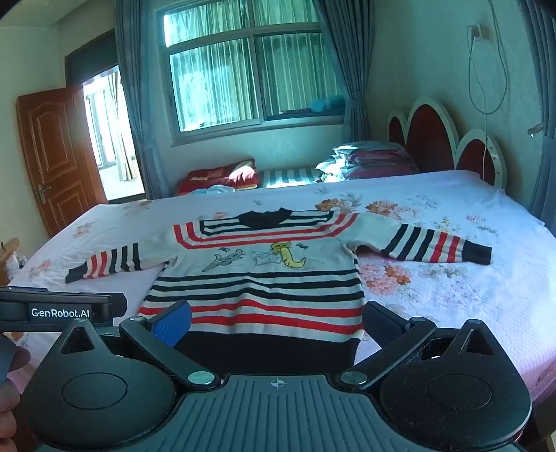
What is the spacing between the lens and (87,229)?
841 millimetres

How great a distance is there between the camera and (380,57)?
174.2 cm

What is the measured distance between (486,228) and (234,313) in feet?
2.233

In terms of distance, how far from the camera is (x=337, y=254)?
1.827 feet

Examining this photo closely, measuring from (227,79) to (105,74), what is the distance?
4.781ft

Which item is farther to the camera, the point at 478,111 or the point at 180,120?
the point at 180,120

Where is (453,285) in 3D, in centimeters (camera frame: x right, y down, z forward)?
(34.8, 8.8, 41.8)

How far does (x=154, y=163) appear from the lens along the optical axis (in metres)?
2.151

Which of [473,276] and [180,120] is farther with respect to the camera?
[180,120]

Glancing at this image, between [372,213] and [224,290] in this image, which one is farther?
[372,213]

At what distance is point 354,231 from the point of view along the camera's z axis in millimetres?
618

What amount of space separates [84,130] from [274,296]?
3071mm

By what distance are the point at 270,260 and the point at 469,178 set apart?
88.9cm

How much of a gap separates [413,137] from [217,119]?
172.7 centimetres

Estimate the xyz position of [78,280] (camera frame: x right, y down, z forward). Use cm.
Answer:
(-55.1, 11.2, 56.3)

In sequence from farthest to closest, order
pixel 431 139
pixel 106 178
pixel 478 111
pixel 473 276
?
pixel 106 178 → pixel 431 139 → pixel 478 111 → pixel 473 276

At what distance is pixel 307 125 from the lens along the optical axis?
2144 mm

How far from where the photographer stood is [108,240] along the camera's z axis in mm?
760

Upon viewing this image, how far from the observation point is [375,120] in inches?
80.55

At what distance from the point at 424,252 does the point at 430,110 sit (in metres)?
1.327

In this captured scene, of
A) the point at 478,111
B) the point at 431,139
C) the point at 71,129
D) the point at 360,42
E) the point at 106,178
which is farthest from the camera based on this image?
the point at 106,178

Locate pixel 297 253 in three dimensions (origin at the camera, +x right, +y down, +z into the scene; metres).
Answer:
(0.048, 0.029, 0.585)

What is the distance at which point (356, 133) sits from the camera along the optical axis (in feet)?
6.751
